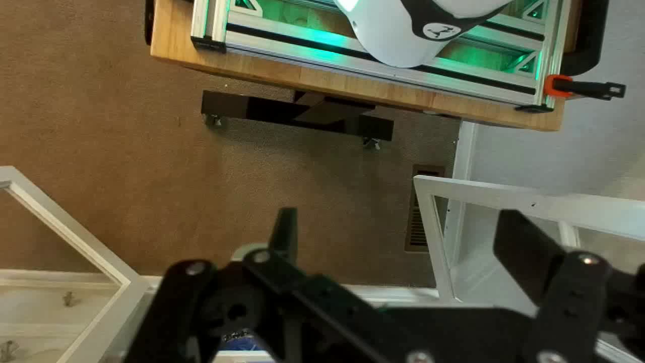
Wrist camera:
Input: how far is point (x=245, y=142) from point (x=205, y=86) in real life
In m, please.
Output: 0.22 m
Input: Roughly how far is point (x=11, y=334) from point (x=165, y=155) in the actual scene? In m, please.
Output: 0.61 m
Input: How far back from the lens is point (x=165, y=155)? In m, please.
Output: 1.23 m
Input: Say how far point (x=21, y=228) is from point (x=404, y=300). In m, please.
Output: 1.29 m
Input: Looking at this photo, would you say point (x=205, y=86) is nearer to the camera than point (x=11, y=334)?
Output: no
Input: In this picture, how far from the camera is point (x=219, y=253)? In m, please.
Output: 1.29 m
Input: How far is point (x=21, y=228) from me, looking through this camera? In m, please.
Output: 1.14 m
